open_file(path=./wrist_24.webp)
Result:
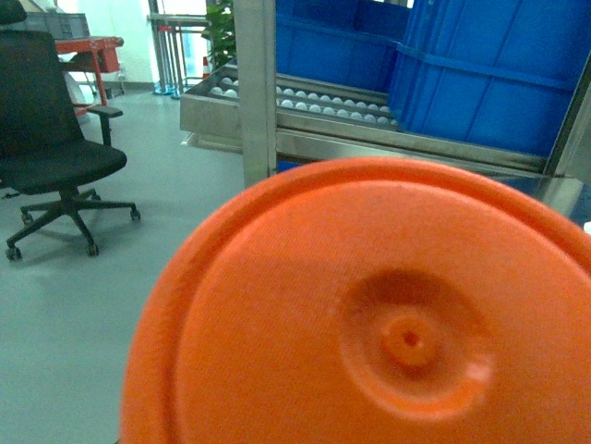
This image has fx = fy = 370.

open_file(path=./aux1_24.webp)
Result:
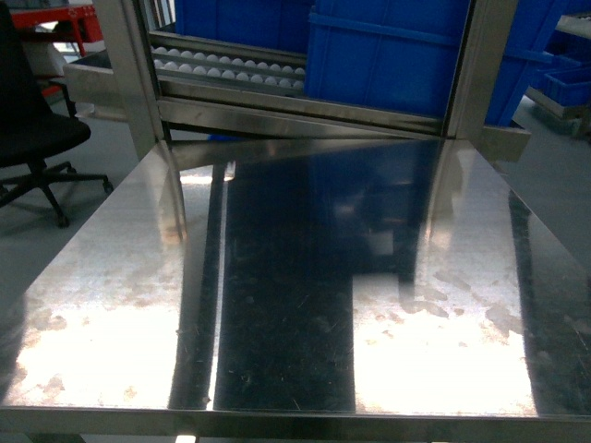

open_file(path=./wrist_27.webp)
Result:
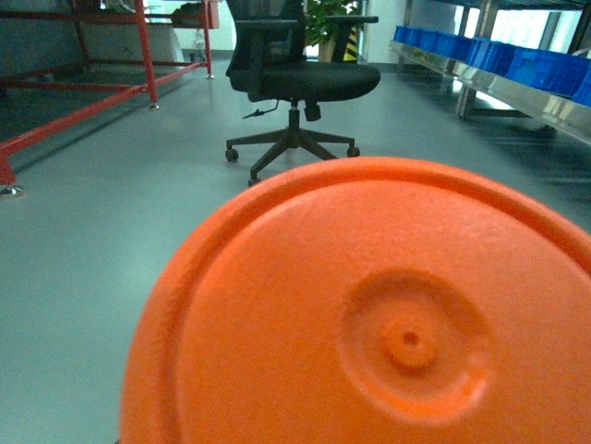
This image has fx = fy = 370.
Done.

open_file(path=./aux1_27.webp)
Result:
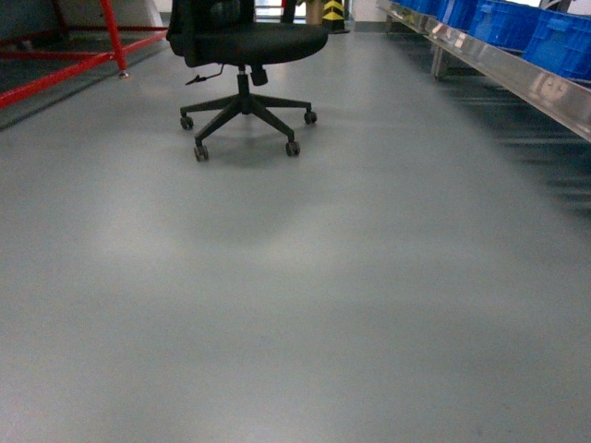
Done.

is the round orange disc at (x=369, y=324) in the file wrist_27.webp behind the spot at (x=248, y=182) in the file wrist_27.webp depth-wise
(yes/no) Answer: no
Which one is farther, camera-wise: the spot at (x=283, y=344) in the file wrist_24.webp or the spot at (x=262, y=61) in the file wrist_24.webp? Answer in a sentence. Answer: The spot at (x=262, y=61) in the file wrist_24.webp is more distant.
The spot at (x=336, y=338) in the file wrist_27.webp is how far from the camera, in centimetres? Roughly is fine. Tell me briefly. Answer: I'd say 9 centimetres.
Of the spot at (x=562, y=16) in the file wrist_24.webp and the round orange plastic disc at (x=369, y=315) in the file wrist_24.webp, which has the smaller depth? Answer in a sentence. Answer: That would be the round orange plastic disc at (x=369, y=315) in the file wrist_24.webp.
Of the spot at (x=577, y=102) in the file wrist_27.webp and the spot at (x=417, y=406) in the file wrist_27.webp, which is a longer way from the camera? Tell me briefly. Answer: Probably the spot at (x=577, y=102) in the file wrist_27.webp.
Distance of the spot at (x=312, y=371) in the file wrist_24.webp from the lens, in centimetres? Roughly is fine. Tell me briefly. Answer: I'd estimate 7 centimetres.
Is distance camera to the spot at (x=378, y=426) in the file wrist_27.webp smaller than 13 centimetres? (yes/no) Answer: yes
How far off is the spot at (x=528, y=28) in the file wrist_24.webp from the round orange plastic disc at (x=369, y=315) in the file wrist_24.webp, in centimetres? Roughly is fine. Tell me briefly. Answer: 85 centimetres
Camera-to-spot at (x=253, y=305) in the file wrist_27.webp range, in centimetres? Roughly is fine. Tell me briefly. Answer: Its depth is about 10 centimetres.
